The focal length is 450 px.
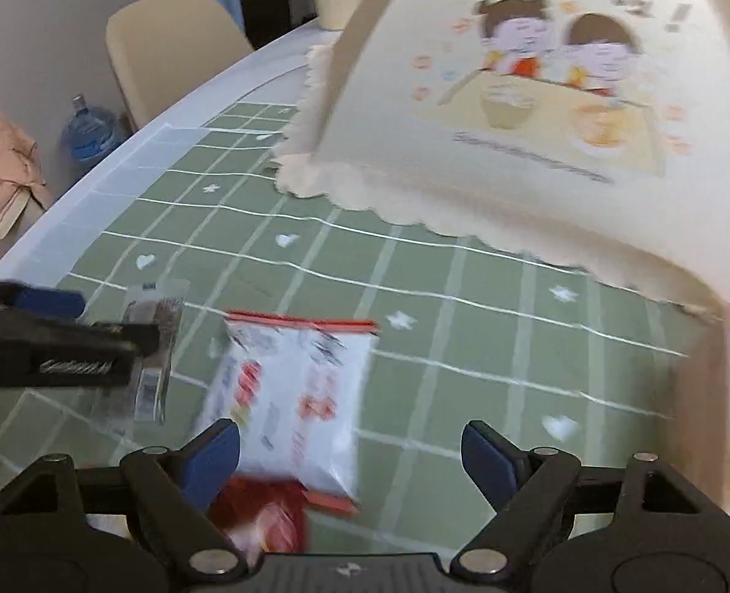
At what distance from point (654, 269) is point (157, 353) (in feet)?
1.071

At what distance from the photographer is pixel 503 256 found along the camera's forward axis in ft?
1.001

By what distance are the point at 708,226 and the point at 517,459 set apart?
0.264 meters

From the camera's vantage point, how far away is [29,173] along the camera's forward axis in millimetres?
735

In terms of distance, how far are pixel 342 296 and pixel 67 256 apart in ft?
0.788

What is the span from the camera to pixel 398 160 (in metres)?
0.341

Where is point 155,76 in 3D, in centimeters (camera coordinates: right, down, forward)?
(-43.9, -47.4, 82.0)

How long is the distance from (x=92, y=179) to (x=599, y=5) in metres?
0.493

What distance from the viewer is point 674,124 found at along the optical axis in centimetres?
24.5

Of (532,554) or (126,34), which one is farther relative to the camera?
(126,34)

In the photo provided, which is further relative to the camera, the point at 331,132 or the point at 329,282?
the point at 331,132

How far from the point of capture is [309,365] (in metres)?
0.229

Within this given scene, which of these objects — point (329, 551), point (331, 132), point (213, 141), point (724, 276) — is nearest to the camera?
point (329, 551)

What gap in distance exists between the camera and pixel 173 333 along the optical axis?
0.260 m

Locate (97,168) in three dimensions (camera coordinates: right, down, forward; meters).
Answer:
(-0.292, -0.145, 0.427)

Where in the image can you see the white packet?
(295, 396)

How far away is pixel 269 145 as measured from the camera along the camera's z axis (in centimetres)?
42.3

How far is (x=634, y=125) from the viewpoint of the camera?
0.259 m
